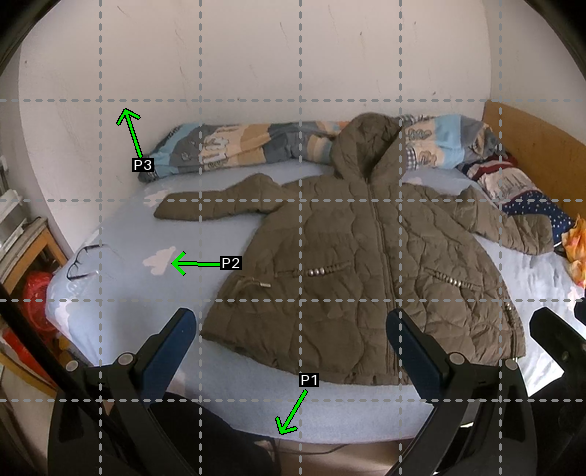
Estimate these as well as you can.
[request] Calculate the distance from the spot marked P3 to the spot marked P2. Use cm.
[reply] Approx. 87.6 centimetres.
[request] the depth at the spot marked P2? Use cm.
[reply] Approx. 46.7 centimetres.
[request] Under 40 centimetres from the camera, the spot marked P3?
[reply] No.
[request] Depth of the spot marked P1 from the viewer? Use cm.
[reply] Approx. 21.8 centimetres.
